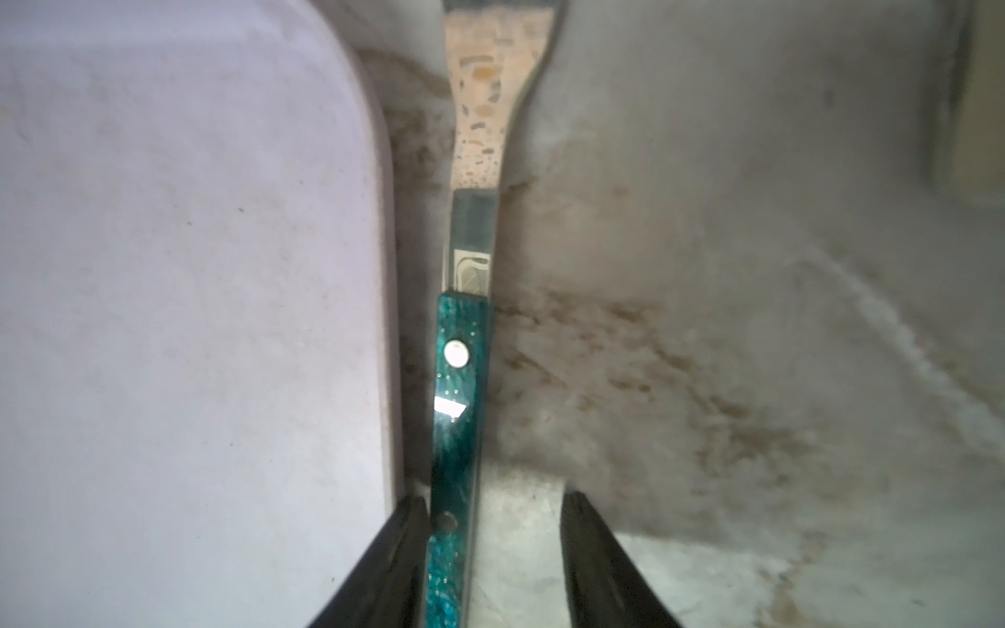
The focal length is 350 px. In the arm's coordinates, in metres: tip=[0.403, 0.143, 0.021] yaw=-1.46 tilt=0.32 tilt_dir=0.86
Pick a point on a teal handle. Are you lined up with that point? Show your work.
Teal handle: at (459, 414)
Going straight down, the gripper lands at: (502, 499)
Gap right in the picture ≈ -0.010 m
Gap up in the picture ≈ 0.027 m
Picture right, in the arm's axes = (cos(yaw), sin(yaw)) = (cos(-1.46), sin(-1.46)) = (0.111, -0.994)
Picture up, in the arm's axes = (-sin(yaw), cos(yaw)) = (0.994, 0.111)
Move = gap right × picture right + gap up × picture up = -0.010 × (0.111, -0.994) + 0.027 × (0.994, 0.111) = (0.026, 0.013) m
Goal = tip + move = (0.403, 0.143) + (0.026, 0.013) = (0.429, 0.156) m
Length of the move = √(0.026² + 0.013²) = 0.029 m
Lined up (within 0.02 m)? 0.029 ≥ 0.02, so no
